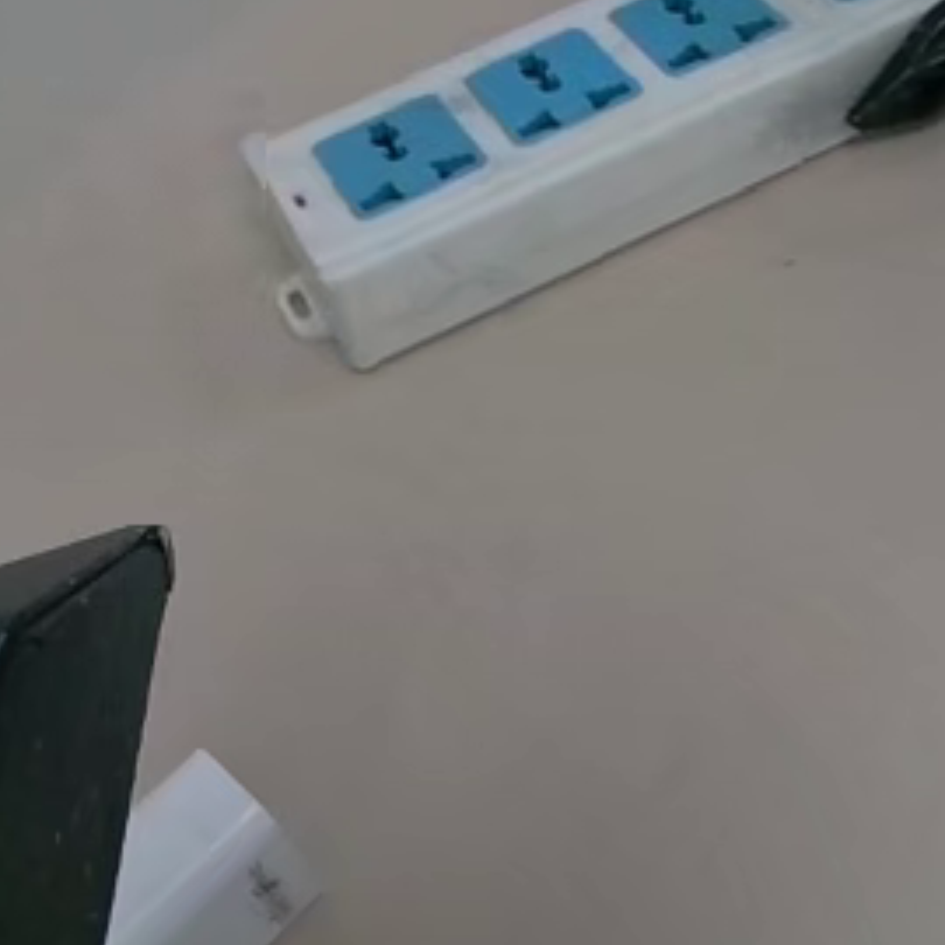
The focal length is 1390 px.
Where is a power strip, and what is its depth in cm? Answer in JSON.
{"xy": [617, 117], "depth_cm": 30.6}
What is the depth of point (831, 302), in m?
0.306
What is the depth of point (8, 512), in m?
0.312
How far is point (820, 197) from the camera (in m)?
0.326
